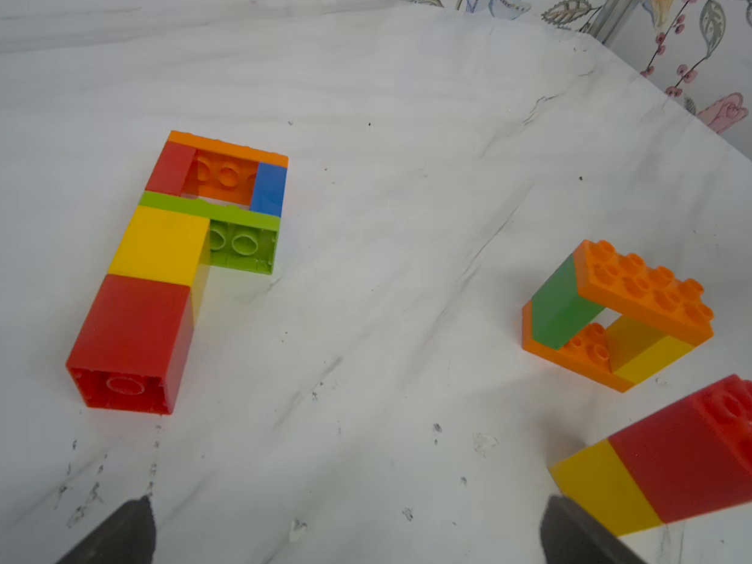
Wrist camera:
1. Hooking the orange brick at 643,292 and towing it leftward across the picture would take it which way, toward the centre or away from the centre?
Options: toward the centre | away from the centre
toward the centre
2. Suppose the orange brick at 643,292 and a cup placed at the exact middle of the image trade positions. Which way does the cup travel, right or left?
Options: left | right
right
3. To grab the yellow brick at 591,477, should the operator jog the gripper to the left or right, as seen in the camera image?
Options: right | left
right
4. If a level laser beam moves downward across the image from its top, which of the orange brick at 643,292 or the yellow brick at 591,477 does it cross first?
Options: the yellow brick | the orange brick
the orange brick
